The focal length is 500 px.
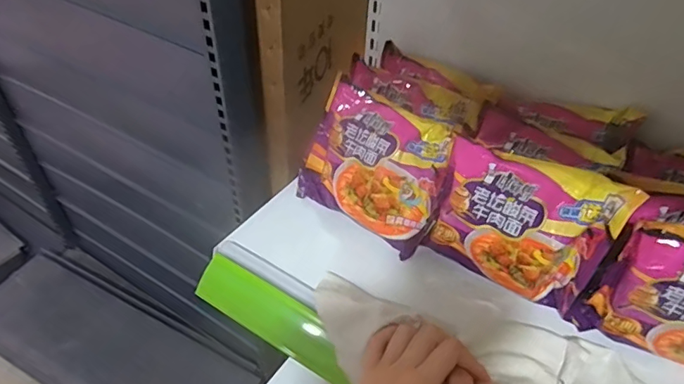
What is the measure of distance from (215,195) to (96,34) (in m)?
0.666

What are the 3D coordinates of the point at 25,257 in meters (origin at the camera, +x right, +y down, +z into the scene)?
(-1.063, 0.221, 1.667)

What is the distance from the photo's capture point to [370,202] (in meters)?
0.522

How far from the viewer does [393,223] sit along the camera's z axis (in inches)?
20.27

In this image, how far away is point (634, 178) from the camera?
442 millimetres

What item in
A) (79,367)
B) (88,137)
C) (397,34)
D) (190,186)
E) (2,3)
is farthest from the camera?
(190,186)

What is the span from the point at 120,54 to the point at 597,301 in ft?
4.975

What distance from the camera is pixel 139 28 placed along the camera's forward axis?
1.535 m

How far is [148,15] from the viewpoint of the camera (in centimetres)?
152.4

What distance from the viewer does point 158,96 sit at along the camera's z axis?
65.82 inches

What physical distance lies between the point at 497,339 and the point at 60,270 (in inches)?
58.54

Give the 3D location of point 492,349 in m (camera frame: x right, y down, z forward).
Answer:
(0.137, 0.143, 0.451)

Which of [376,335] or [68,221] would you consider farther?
[68,221]

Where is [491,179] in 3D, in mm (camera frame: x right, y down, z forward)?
(137, -11, 456)

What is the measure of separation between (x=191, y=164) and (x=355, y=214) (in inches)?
54.43

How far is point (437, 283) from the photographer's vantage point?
506mm

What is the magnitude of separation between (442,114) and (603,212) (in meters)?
0.181

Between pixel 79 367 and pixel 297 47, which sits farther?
pixel 79 367

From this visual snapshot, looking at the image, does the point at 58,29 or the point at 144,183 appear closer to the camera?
the point at 58,29

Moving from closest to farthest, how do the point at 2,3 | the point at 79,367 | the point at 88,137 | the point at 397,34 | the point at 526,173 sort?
the point at 526,173
the point at 397,34
the point at 2,3
the point at 79,367
the point at 88,137

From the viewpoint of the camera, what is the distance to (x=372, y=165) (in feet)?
1.706

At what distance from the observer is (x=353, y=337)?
442mm

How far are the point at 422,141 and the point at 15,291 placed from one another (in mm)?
1505
